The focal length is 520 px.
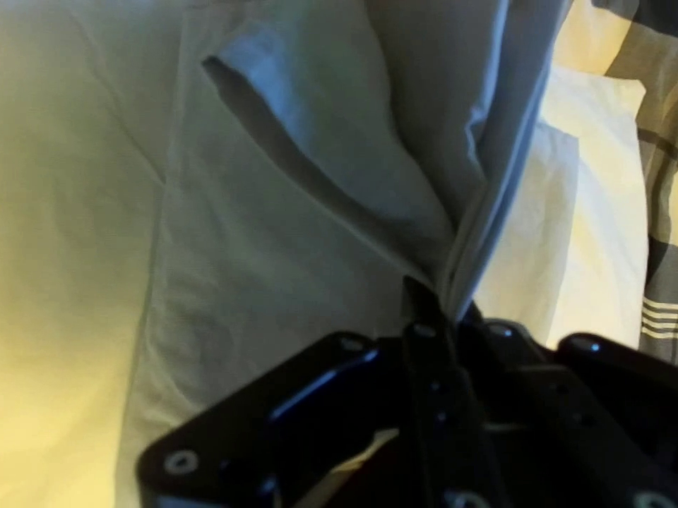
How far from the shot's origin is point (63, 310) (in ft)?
0.70

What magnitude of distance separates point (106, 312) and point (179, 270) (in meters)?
0.04

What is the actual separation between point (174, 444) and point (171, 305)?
0.14 m

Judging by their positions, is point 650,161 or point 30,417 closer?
point 30,417

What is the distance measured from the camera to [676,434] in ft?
0.34

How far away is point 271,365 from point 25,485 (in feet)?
0.39

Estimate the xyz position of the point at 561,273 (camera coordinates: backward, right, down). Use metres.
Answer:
(-0.291, 0.124, 0.011)

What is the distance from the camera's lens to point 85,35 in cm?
19.4

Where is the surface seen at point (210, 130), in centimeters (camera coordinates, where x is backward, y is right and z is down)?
(-21.5, -5.3, -5.1)

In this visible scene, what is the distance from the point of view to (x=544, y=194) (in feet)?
0.93

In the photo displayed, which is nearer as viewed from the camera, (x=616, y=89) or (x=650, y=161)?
(x=616, y=89)

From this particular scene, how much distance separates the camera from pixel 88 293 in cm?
21.5

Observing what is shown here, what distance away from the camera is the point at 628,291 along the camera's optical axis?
0.37m

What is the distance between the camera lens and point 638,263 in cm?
38.3

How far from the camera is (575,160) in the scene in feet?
0.97

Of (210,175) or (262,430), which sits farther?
(210,175)

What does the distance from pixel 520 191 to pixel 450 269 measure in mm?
157

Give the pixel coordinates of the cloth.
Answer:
[331, 127]
